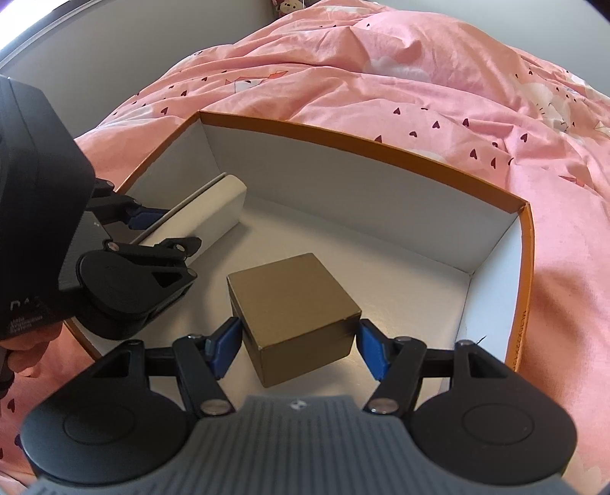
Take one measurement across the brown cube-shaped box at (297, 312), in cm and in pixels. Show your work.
Physical size ≈ 6.2 cm
Endpoints: (278, 260), (318, 368)
Apparent size = √((318 − 278)² + (368 − 260)²) = 115 px
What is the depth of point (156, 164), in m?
0.22
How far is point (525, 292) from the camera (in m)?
0.13
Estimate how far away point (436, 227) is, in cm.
22.4
